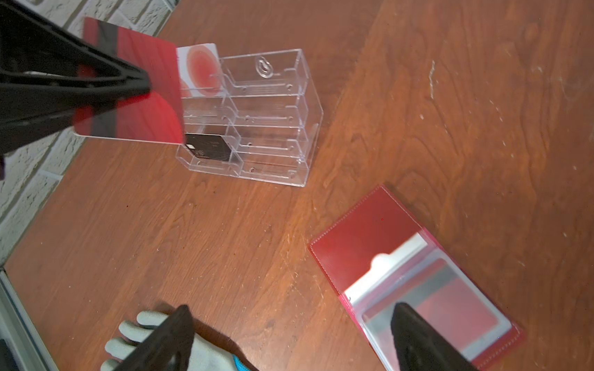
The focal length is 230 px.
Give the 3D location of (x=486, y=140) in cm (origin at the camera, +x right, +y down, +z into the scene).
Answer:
(19.4, -4.4, 24.3)

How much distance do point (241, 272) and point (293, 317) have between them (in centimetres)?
7.9

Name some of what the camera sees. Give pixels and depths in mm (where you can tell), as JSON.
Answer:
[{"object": "clear stand", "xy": [271, 125]}, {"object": "dark red card", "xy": [160, 118], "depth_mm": 144}]

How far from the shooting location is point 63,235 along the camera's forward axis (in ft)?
1.38

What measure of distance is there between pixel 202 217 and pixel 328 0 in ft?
1.29

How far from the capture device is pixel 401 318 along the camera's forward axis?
0.09 m

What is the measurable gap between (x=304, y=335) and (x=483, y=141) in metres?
0.26

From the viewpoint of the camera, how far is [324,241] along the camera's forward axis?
253 millimetres

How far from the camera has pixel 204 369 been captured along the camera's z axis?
239 millimetres

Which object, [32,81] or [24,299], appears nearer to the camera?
[32,81]

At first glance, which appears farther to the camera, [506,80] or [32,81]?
[506,80]

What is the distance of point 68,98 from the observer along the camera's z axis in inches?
4.60

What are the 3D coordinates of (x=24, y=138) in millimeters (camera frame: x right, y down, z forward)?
(-140, -23, 116)

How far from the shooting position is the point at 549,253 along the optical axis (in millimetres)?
198

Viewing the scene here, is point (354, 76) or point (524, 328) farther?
point (354, 76)

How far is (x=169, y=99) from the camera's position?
0.15 m

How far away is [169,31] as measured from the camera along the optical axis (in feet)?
1.80

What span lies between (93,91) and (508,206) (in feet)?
1.06
